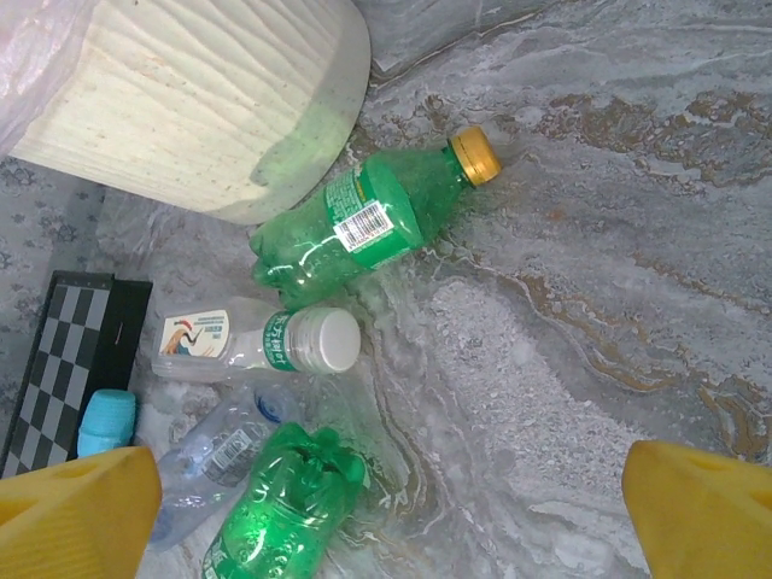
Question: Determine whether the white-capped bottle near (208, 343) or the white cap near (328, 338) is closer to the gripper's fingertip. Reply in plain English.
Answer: Closest is the white cap.

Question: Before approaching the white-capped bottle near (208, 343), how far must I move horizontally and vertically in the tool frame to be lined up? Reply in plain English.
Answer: It's 119 millimetres left and 92 millimetres down.

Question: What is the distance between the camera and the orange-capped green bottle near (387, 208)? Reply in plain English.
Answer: I'd estimate 253 millimetres.

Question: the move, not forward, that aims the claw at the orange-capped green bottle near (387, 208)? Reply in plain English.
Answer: 0 millimetres left and 4 millimetres up, roughly.

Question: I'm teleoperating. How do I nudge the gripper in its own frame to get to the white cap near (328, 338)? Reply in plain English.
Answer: Move 35 millimetres left, 71 millimetres down and 167 millimetres forward.

